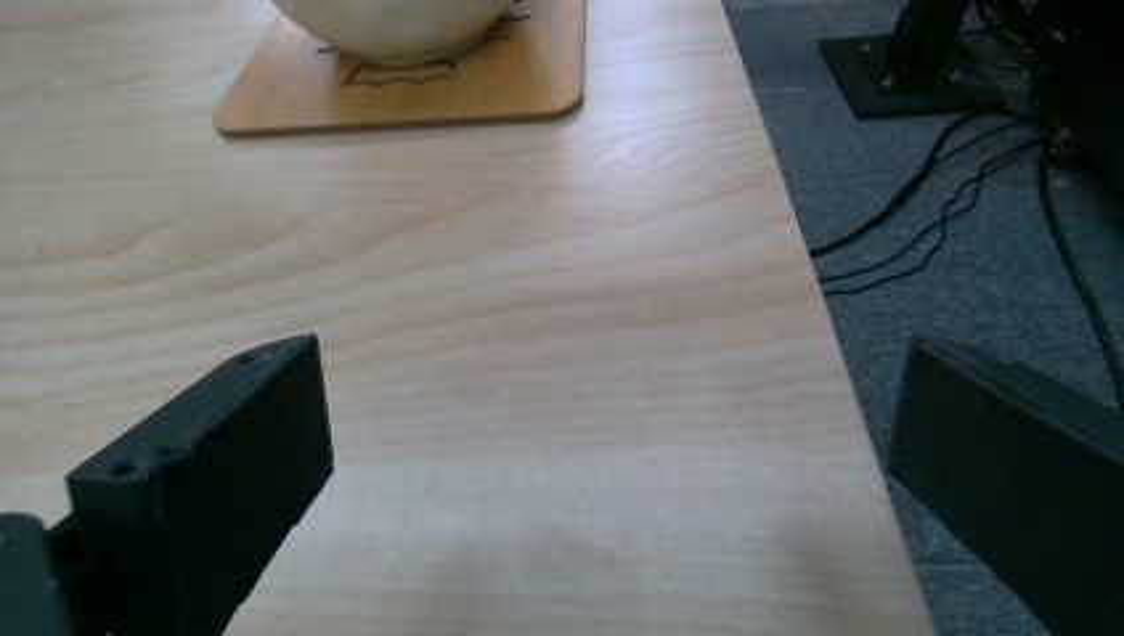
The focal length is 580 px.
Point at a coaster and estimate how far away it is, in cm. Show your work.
Position in the image: (306, 88)
Endpoints: (239, 75), (584, 57)
Apparent size = √((584 − 239)² + (75 − 57)²) = 345 px
Physical size ≈ 14.0 cm
Distance = focal length × physical size ÷ apparent size = 580 × 14.0 ÷ 345 = 23.5 cm
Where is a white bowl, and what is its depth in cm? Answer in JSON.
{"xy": [391, 33], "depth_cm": 20.1}
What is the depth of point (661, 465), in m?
0.12
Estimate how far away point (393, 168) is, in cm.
19.4
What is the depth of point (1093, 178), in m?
1.06
